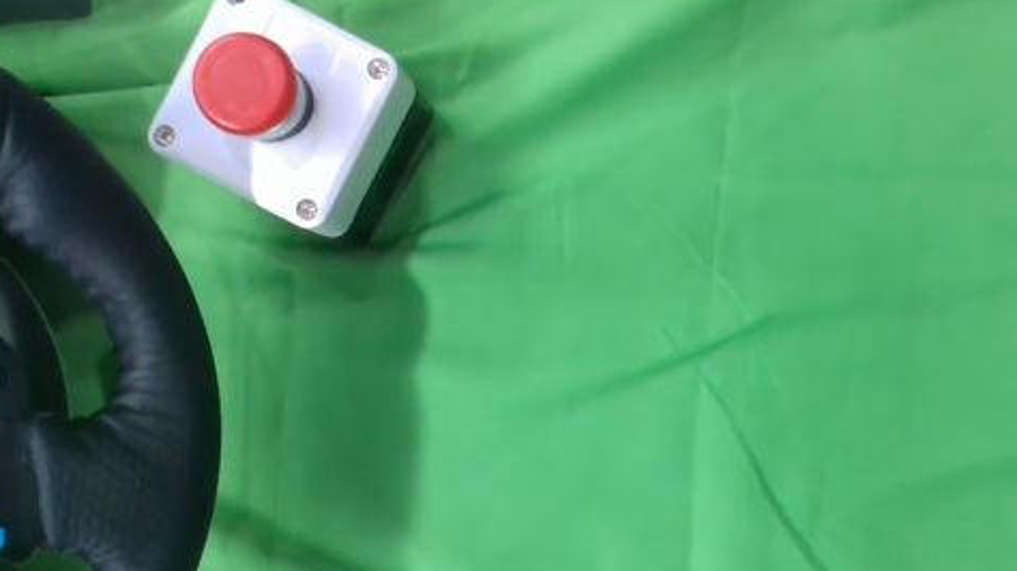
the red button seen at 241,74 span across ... 3 cm.
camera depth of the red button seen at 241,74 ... 33 cm.
